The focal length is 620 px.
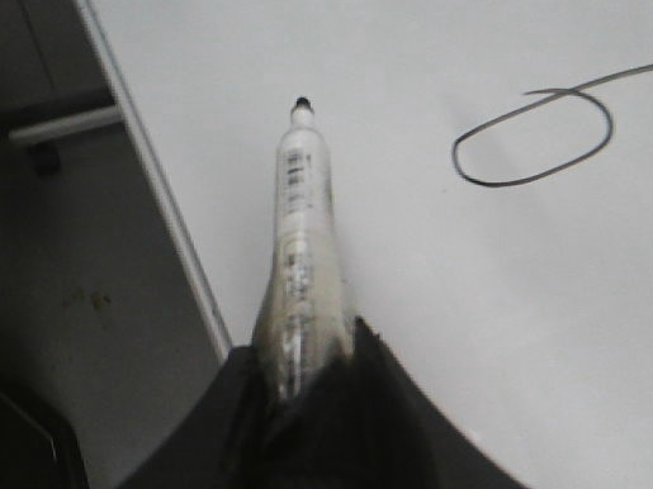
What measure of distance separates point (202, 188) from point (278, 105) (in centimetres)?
8.7

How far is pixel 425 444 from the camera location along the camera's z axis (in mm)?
81

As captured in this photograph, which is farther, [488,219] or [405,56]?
[405,56]

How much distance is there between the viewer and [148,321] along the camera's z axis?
3.515 feet

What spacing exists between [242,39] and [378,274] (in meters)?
0.169

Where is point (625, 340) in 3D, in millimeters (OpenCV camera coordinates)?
(111, 35, 241)

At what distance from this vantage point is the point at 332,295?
13.5 cm

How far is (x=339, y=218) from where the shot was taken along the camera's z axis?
1.096 feet

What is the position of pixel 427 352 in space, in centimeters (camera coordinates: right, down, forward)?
(4.8, 5.1, 30.1)

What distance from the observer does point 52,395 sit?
39.38 inches

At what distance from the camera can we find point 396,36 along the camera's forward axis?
11.88 inches

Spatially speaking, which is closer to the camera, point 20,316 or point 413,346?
point 413,346

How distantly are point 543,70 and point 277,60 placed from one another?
158 millimetres

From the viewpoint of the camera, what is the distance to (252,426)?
0.085 metres

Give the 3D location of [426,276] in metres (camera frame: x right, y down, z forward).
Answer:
(0.047, 0.015, 0.299)

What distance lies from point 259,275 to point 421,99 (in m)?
0.149

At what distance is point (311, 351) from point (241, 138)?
290 millimetres

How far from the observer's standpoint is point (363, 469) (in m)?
0.076

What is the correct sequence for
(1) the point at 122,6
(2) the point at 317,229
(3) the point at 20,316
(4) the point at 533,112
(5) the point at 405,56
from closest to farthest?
(2) the point at 317,229, (4) the point at 533,112, (5) the point at 405,56, (1) the point at 122,6, (3) the point at 20,316

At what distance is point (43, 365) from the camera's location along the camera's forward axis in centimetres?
101.4

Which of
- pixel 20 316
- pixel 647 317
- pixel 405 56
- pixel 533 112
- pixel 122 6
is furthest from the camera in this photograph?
pixel 20 316

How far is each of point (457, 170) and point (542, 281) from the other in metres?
0.062

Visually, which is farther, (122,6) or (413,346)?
(122,6)
